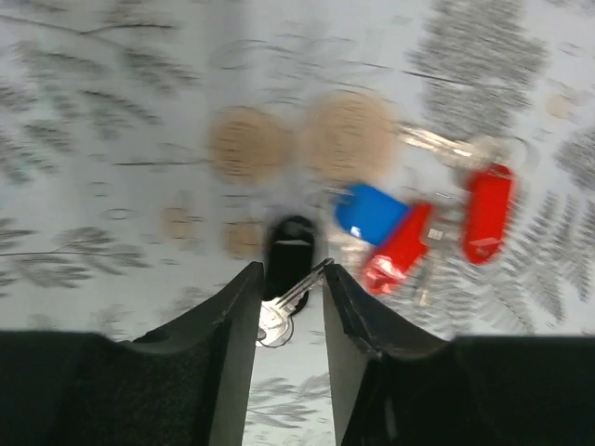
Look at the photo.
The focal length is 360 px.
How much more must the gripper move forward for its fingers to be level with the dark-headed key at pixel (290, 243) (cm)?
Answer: About 1.1 cm.
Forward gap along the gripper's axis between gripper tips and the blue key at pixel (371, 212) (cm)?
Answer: About 2.1 cm.
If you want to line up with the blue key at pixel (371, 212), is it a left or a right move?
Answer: Right.
